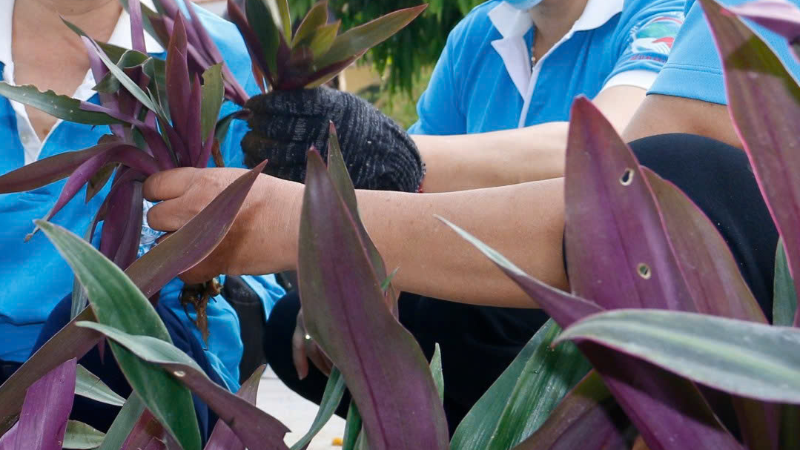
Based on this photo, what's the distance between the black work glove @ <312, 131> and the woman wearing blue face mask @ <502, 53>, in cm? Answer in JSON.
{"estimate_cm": 74.9}
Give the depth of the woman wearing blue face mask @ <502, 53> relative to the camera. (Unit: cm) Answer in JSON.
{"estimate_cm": 213.4}
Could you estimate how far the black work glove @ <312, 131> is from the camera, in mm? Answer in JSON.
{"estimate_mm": 1430}
